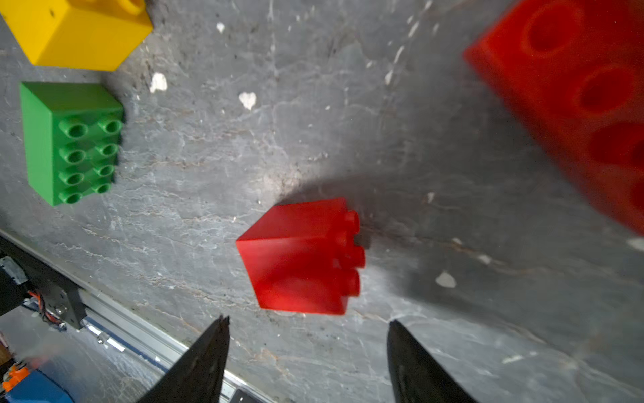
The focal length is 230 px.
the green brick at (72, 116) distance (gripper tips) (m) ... 0.144
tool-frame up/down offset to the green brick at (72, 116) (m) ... 0.074 up
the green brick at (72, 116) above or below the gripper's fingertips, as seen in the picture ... above
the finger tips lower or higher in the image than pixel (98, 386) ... higher
